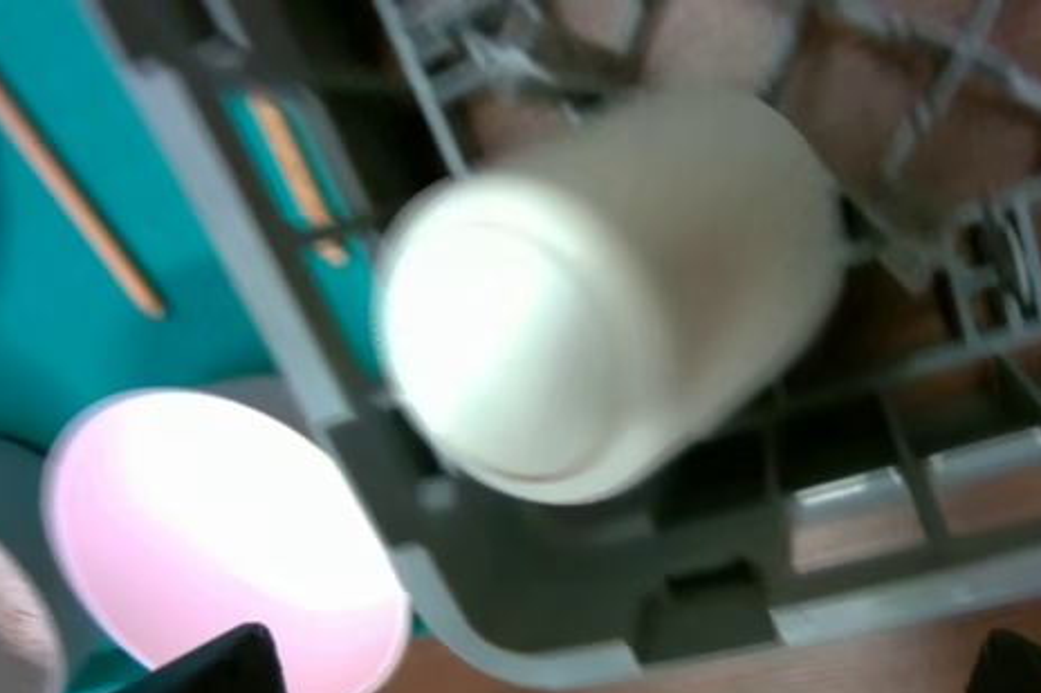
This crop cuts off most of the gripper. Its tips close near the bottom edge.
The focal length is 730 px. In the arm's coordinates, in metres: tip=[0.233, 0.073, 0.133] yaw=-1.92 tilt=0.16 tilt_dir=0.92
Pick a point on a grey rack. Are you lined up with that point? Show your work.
Grey rack: at (575, 595)
Spot straight below the gripper: (692, 347)
Offset right in the picture ≈ -0.020 m
Offset up in the picture ≈ -0.036 m
Picture right, in the arm's axes = (cos(yaw), sin(yaw)) = (cos(-1.92), sin(-1.92)) = (-0.342, -0.940)
Picture up, in the arm's axes = (-sin(yaw), cos(yaw)) = (0.940, -0.342)
Move = offset right × picture right + offset up × picture up = -0.020 × (-0.342, -0.940) + (-0.036) × (0.940, -0.342) = (-0.027, 0.031) m
New position = tip + move = (0.233, 0.073) + (-0.027, 0.031) = (0.206, 0.104) m
Length of the move = √((-0.027)² + 0.031²) = 0.041 m
Lined up (within 0.02 m)? 0.041 ≥ 0.02, so no
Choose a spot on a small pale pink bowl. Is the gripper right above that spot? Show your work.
Small pale pink bowl: at (212, 534)
Spot straight below the gripper: (692, 347)
Offset right in the picture ≈ -0.170 m
Offset up in the picture ≈ -0.077 m
Picture right, in the arm's axes = (cos(yaw), sin(yaw)) = (cos(-1.92), sin(-1.92)) = (-0.342, -0.940)
Picture up, in the arm's axes = (-sin(yaw), cos(yaw)) = (0.940, -0.342)
Move = offset right × picture right + offset up × picture up = -0.170 × (-0.342, -0.940) + (-0.077) × (0.940, -0.342) = (-0.014, 0.186) m
New position = tip + move = (0.233, 0.073) + (-0.014, 0.186) = (0.219, 0.259) m
Length of the move = √((-0.014)² + 0.186²) = 0.187 m
Lined up (within 0.02 m)? 0.187 ≥ 0.02, so no
